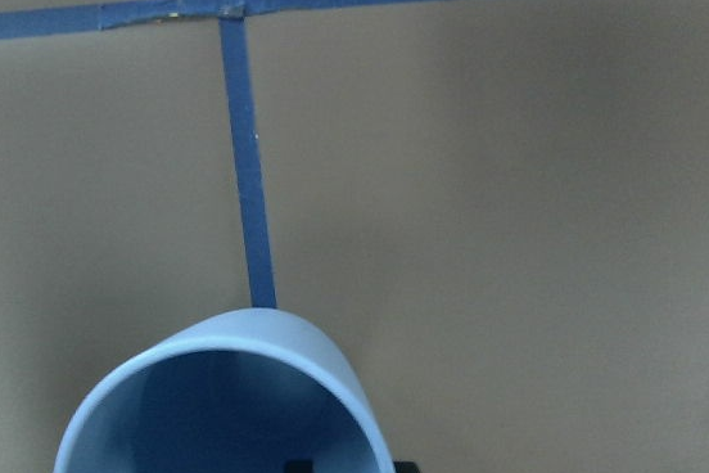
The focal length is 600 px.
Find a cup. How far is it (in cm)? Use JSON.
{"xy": [176, 447], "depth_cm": 19.6}
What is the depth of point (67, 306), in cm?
23.3
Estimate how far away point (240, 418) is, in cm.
23.5
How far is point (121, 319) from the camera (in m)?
0.24
